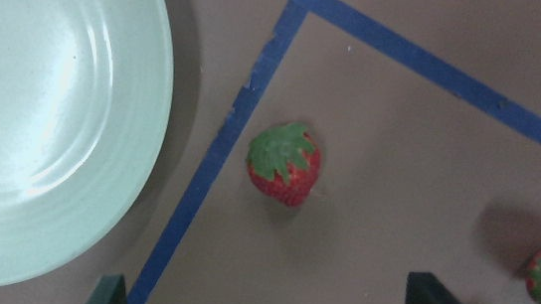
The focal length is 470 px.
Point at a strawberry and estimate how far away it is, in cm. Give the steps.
Location: (283, 157)
Endpoints: (266, 194), (302, 125)
Span in pixels = sqrt((302 - 266)^2 + (194 - 125)^2) = 78 px
Real span: about 3.3 cm
Distance = focal length * real span / span in pixels = 470 * 3.3 / 78 = 19.9 cm
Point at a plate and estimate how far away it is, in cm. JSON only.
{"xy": [38, 55], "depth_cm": 20.2}
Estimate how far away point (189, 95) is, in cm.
20.9
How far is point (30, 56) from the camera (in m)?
0.202
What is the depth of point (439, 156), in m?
0.211
